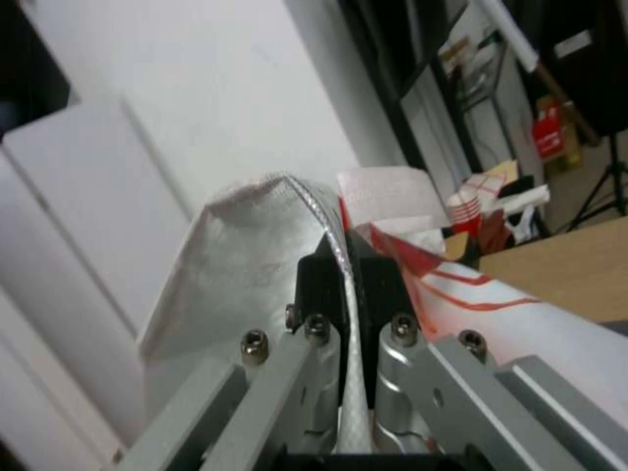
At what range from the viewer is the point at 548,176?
2.11 m

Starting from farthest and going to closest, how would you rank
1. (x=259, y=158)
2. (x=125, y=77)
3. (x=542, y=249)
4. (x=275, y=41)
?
(x=125, y=77) → (x=259, y=158) → (x=275, y=41) → (x=542, y=249)

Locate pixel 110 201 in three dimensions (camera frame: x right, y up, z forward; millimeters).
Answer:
(-792, 101, 1217)

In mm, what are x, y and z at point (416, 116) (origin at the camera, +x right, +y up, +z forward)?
(366, 326, 1149)

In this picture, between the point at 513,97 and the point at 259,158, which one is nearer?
the point at 259,158

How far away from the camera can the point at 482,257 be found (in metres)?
0.84

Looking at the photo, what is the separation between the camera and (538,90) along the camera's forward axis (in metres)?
2.26

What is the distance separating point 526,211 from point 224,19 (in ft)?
3.59

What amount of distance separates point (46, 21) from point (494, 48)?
2428mm

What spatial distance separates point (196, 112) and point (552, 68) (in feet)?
7.68

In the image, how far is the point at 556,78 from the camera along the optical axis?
7.083 ft

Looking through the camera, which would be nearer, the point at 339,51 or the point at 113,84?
the point at 339,51

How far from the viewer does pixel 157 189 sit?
1362mm

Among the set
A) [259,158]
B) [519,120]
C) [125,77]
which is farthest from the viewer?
[519,120]

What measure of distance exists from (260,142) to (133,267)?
0.64 m

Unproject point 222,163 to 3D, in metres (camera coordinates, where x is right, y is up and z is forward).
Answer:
(-0.353, 0.210, 1.207)

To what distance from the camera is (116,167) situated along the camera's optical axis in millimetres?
1261

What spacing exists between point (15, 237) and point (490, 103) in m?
2.01

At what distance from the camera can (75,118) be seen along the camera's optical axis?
1.19 m

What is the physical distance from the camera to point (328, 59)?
90.0cm

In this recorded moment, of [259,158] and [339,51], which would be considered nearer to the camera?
[339,51]

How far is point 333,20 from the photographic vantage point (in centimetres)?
94.5

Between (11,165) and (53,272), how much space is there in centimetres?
29.2
